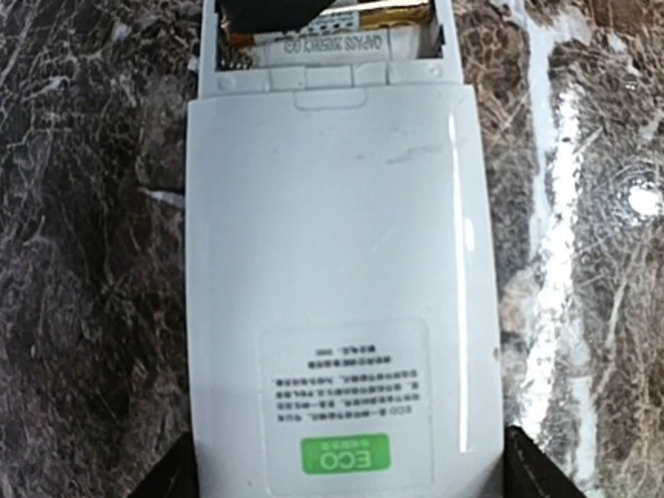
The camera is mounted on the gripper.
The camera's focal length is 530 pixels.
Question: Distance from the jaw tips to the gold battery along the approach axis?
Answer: approx. 1.8in

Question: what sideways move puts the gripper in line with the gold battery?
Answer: 0.2in right

